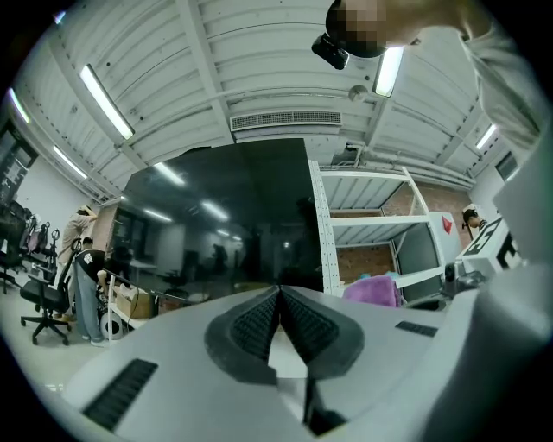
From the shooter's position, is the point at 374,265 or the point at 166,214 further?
the point at 374,265

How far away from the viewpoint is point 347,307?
0.212ft

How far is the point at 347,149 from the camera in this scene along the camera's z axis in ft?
4.77

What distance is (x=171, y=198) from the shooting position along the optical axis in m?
0.50

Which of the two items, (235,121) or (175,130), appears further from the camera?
(175,130)

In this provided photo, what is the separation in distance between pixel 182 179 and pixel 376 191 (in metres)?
1.57

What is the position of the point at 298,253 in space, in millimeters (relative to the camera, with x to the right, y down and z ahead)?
(63, 91, 381)

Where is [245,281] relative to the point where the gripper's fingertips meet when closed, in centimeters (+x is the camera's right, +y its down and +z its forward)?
(-10.3, 12.4, 25.5)

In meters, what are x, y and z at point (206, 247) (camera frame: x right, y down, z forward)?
(-0.240, 0.083, 0.408)

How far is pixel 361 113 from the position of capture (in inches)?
47.53

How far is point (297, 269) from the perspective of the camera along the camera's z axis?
36.5cm

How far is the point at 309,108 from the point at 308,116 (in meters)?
0.26

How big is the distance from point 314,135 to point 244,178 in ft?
4.29

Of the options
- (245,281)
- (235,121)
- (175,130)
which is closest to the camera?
(245,281)

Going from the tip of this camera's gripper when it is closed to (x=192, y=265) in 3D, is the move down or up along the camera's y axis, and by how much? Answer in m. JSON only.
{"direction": "down", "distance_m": 0.094}

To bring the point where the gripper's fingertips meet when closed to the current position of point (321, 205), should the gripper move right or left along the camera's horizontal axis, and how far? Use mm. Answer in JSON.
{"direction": "right", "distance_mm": 284}

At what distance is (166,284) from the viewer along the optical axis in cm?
37.7

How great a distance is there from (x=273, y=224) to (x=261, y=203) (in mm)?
91

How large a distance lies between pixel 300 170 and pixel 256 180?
0.17 m

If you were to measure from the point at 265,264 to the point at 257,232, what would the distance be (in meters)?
0.10

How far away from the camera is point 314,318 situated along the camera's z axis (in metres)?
0.07

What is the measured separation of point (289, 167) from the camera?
1.615ft

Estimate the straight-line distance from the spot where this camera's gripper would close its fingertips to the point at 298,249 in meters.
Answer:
0.28

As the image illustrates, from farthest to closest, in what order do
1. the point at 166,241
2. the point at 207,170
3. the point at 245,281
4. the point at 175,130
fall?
1. the point at 175,130
2. the point at 207,170
3. the point at 166,241
4. the point at 245,281

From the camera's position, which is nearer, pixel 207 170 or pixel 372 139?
pixel 207 170

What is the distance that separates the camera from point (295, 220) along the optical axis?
1.364ft

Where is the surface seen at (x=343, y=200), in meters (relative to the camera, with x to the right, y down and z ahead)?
(0.708, -0.239, 1.305)
